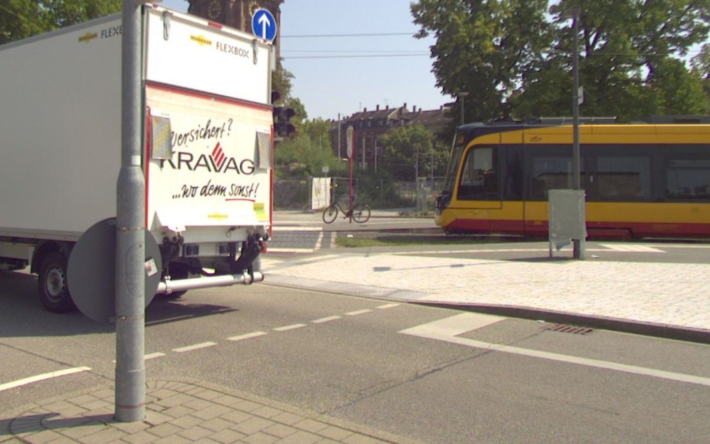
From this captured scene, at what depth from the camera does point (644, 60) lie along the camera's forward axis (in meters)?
46.3

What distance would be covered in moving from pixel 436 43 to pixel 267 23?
46.9m

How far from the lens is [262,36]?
7.06 meters

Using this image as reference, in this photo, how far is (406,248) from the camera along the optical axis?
16.0 m

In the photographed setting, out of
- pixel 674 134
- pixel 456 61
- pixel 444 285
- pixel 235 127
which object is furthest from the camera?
pixel 456 61

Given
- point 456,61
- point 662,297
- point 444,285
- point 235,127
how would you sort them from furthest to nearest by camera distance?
point 456,61 > point 444,285 > point 662,297 > point 235,127

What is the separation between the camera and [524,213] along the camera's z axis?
64.7 ft

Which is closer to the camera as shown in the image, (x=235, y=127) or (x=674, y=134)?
(x=235, y=127)

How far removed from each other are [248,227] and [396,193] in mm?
42540

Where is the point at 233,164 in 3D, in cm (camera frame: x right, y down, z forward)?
(-128, -58, 692)

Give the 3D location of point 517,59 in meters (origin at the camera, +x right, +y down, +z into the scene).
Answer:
(11.74, -11.59, 50.65)

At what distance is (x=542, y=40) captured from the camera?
177ft

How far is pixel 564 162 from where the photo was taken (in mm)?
22063

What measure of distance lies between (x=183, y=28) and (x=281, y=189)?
2.10 metres

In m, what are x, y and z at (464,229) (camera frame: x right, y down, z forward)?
(3.06, 0.17, 20.00)

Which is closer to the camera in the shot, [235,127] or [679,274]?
[235,127]

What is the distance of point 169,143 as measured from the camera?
6156 millimetres

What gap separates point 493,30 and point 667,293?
41070 millimetres

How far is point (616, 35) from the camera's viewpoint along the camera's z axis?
1741 inches

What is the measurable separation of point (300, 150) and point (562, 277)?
5.16m

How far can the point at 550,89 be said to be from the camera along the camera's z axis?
44847mm

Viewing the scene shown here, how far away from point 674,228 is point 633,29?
31752 mm

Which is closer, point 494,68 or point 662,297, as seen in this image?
point 662,297
